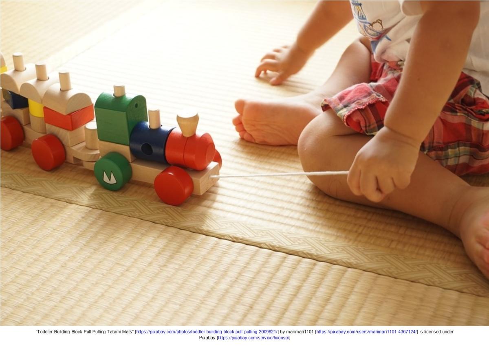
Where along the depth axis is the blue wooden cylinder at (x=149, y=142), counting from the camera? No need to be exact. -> About 0.99 m
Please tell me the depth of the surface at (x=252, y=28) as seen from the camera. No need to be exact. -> About 1.48 m
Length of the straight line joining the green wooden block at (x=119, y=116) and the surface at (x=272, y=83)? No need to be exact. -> About 0.33 m
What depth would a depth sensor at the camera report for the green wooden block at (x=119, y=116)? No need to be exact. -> About 0.99 m
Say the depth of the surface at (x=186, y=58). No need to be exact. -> About 1.35 m
